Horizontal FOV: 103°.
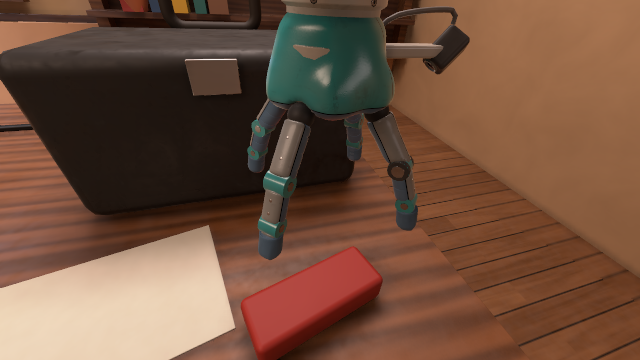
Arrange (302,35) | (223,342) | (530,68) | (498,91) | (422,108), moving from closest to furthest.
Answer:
(302,35), (223,342), (530,68), (498,91), (422,108)

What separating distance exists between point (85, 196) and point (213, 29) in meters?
0.411

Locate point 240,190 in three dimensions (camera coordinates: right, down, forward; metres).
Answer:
(-0.157, 0.021, 0.504)

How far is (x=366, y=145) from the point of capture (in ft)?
7.775

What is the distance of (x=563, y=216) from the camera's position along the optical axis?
1604 mm

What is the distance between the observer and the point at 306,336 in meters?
0.304

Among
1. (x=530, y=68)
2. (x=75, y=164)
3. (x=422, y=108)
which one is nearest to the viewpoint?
(x=75, y=164)

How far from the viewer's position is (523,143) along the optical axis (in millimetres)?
1778

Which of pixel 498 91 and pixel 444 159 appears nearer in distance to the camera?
pixel 498 91

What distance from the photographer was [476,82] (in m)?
2.066

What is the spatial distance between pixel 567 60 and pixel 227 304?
2117 millimetres

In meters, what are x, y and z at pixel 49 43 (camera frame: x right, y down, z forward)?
(-0.374, -0.188, 0.351)

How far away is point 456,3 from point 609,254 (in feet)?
6.858

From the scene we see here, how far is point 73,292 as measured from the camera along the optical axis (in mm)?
352

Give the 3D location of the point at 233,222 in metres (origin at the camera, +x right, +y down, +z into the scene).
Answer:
(-0.161, 0.079, 0.475)

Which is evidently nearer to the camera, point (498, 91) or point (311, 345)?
point (311, 345)

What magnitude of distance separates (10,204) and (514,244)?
1996 mm

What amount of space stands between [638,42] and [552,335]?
4.662ft

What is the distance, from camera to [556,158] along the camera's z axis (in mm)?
1599

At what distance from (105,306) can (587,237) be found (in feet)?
7.224

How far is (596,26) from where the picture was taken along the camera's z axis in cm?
134.3

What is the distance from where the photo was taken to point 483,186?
6.287ft

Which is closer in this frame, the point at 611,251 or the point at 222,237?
the point at 222,237
